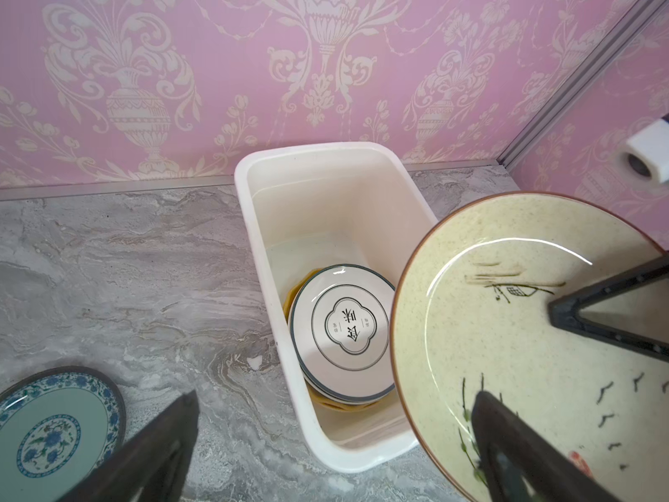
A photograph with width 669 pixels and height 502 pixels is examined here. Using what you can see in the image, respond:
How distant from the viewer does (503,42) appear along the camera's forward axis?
0.509 m

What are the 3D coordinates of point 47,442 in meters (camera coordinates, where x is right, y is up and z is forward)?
(-0.318, -0.198, 0.315)

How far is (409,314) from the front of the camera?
20.2cm

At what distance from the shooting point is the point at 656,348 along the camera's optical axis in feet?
0.507

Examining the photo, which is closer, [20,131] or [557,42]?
[20,131]

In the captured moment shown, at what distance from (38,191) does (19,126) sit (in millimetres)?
101

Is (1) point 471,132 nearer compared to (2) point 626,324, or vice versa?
(2) point 626,324

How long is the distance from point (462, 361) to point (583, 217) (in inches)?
4.78

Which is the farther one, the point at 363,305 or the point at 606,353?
the point at 363,305

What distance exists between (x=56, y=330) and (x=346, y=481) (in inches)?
16.37

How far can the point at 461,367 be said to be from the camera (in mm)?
195

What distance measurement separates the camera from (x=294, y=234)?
50.0 cm

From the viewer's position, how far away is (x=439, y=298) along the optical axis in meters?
0.209

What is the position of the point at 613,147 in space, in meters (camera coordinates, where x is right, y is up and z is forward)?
(0.607, 0.210, 0.607)

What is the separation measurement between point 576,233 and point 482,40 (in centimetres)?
46.5

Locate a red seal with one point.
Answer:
(580, 462)

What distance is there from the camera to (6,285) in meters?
0.380

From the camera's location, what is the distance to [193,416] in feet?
0.307
